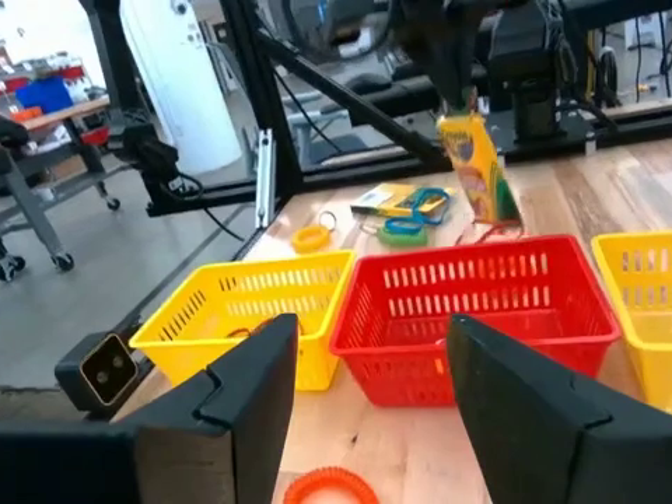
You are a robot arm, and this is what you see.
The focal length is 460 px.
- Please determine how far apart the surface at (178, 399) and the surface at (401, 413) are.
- About 24.0 cm
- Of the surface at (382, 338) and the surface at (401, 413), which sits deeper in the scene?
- The surface at (382, 338)
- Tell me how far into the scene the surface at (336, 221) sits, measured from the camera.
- About 57.8 cm
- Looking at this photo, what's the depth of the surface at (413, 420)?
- About 27.5 cm
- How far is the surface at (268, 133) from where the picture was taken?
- About 66.6 cm
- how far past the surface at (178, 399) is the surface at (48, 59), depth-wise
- About 438.2 cm
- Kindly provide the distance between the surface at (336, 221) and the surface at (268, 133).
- About 19.0 cm
